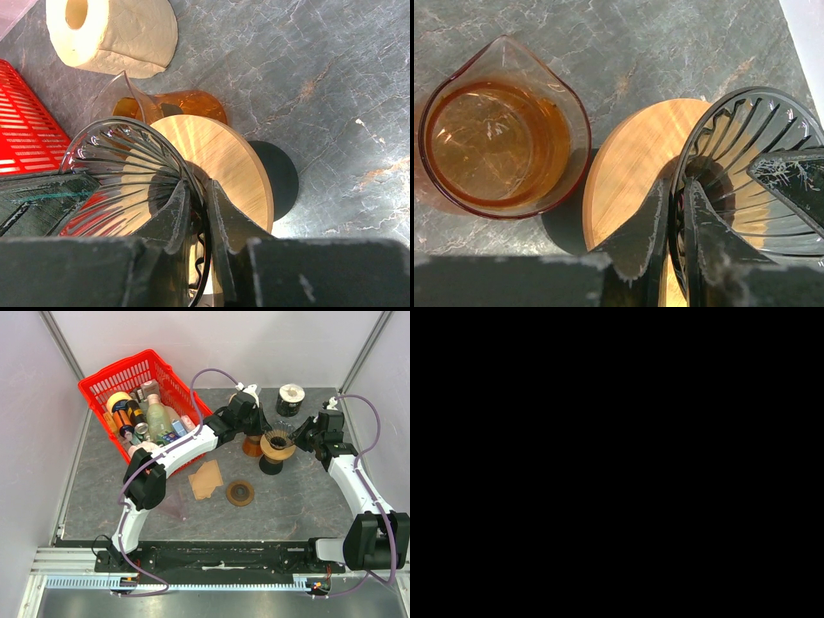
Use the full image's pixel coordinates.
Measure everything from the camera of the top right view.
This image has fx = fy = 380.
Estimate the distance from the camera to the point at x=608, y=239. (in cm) 8.9cm.
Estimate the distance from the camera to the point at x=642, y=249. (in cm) 8.1cm.
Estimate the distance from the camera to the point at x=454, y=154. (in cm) 28.5cm.
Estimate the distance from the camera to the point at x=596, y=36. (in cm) 33.7cm.
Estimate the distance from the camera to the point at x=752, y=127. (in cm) 15.0cm.
